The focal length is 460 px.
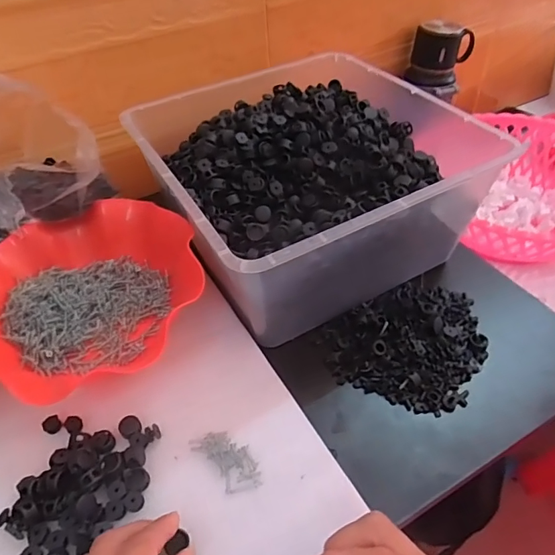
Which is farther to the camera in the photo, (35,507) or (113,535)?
(35,507)

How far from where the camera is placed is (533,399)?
15.56 inches

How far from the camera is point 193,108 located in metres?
0.54

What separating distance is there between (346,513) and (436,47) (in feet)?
2.09

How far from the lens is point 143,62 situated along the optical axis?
1.774ft

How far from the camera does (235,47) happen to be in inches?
22.99

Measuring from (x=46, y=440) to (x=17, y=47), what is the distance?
1.287ft

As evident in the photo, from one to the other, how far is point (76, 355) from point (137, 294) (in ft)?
0.27

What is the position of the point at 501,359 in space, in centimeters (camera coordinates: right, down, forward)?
(20.6, 7.5, 42.3)

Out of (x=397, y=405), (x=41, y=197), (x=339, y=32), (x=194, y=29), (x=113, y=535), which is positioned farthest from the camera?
(x=339, y=32)

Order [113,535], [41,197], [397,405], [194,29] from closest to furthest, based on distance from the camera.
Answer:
[113,535]
[397,405]
[41,197]
[194,29]

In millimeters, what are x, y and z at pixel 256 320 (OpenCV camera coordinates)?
(-19, 40, 422)

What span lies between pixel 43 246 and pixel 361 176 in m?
0.34

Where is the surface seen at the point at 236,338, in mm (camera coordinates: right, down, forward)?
(-39, 58, 437)

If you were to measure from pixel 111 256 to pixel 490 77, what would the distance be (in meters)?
0.77

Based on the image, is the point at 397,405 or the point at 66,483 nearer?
the point at 66,483

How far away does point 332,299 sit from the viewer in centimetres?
43.7

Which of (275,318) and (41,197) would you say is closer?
(275,318)

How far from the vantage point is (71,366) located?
1.394 feet

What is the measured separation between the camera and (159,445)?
0.37 meters

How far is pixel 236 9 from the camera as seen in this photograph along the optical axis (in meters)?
0.56

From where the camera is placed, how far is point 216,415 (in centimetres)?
38.9

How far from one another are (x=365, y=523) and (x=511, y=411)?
20.1 centimetres
